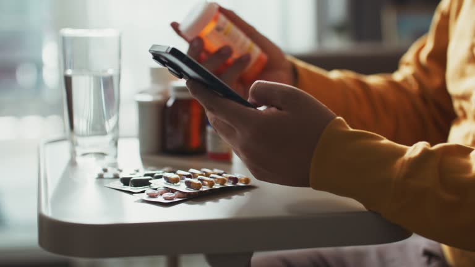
The estimated length of the glass of water near (91, 93) is 150 mm.
Side to side, the width of the glass of water near (91, 93) is about 62 mm.
The overall length of the brown supplement bottle near (184, 122) works out to 89 mm.
The brown supplement bottle near (184, 122) is approximately 51 mm in width.
The estimated depth of the brown supplement bottle near (184, 122) from the camera is 1104 mm.
